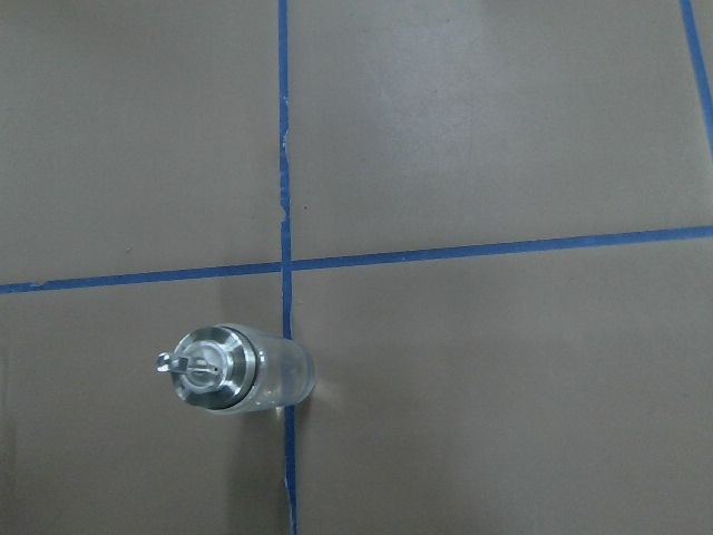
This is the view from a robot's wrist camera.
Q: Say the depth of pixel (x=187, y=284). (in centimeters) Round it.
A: 51
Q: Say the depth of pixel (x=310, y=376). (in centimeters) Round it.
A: 46
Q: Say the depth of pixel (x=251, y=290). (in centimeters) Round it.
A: 50
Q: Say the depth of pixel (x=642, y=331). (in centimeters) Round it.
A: 44
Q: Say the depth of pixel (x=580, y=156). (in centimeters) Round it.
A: 48
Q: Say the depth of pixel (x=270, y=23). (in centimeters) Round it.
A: 56
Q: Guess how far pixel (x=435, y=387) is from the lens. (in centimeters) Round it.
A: 46
